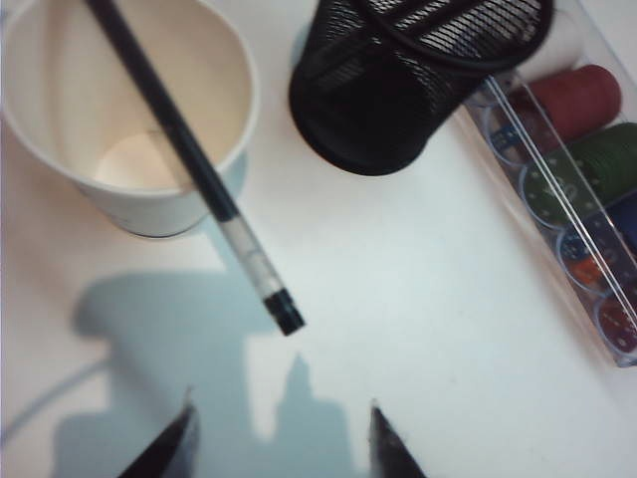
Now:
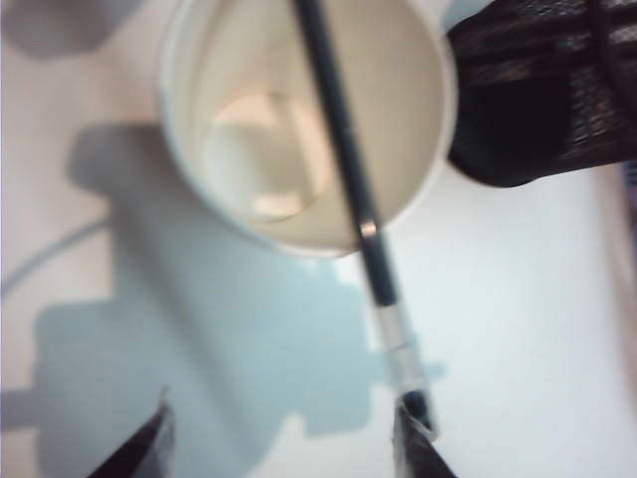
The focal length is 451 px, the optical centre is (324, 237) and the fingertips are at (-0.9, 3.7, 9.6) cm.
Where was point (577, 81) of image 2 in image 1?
[406, 60]
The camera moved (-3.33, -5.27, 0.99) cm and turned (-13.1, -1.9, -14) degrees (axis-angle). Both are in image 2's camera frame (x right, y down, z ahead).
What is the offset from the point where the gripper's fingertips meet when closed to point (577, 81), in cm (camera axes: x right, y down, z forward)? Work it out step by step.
In image 1: (406, 60)
Lens distortion: small
Without the rotation = (406, 60) rotated by (13.1, 1.9, 14) degrees = (492, -42)
Disparity in y = -42 - 81 = -123 px
Pixels from centre = -42 - 237 = -279 px
Depth = (focal length * move down - pixels from centre * move ahead) / disparity = (451 * (-5.27) - (-279) * 0.99) / (-123) = (-2376.77 - (-276.21)) / (-123) = -2100.56 / (-123) = 17.1 cm
Right of the camera = (x - centre x) * depth / focal length = (577 - 324) * 17.1 / 451 = 9.6 cm
Down from the camera = (y - centre y) * depth / focal length = (81 - 237) * 17.1 / 451 = -5.9 cm
From the fingertips = (right, down, depth) - fingertips = (9.6, -5.9, 17.1) - (-0.9, 3.7, 9.6) = (10.5, -9.6, 7.5) cm
Between the fingers? no
